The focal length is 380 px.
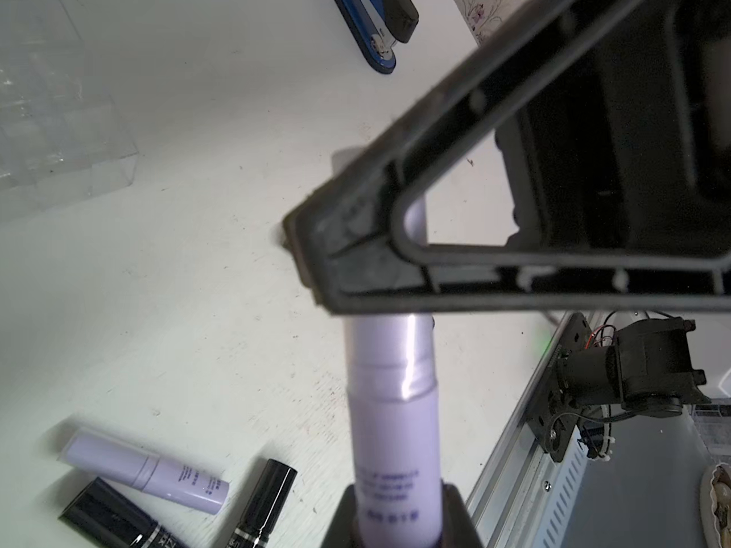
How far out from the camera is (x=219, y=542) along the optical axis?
22.8 cm

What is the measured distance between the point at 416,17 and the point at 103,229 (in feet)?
1.070

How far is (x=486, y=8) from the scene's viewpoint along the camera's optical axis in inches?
24.89

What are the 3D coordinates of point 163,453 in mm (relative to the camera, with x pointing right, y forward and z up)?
(-113, 227, -96)

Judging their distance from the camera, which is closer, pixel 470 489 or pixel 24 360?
pixel 24 360

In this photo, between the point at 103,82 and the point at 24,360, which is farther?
the point at 103,82

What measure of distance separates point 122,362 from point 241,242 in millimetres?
100

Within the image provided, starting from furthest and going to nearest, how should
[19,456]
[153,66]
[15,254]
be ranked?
[153,66], [15,254], [19,456]

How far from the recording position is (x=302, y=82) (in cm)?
35.8

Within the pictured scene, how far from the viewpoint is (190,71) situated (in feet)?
0.991

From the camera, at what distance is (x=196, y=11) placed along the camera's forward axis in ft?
1.046

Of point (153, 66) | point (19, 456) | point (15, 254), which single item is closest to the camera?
point (19, 456)

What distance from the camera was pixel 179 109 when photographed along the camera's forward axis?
0.947 ft

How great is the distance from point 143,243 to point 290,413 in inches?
5.45

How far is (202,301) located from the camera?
0.260 metres

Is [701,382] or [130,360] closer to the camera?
[130,360]

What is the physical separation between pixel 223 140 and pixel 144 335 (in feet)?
0.468

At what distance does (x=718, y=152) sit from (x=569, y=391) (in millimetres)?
442

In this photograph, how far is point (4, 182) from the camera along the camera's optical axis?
22.4 cm

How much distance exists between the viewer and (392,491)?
0.063m

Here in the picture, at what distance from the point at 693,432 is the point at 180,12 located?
954 mm

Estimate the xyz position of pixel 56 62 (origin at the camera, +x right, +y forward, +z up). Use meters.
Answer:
(-0.184, 0.254, 0.119)

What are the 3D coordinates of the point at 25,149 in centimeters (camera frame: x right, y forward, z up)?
(-18.5, 23.3, 6.4)
